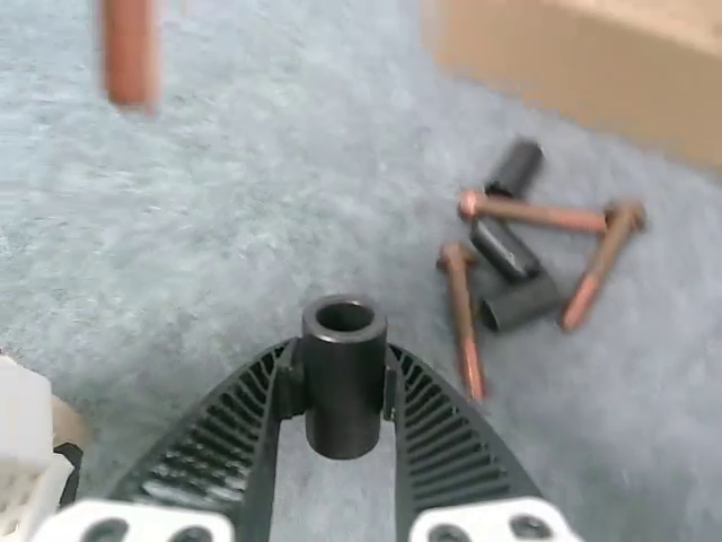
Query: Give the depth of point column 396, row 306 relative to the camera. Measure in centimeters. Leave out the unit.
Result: 25.3
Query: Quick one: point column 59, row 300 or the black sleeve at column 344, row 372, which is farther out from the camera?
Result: point column 59, row 300
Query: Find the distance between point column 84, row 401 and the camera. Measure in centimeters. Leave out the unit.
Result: 24.0
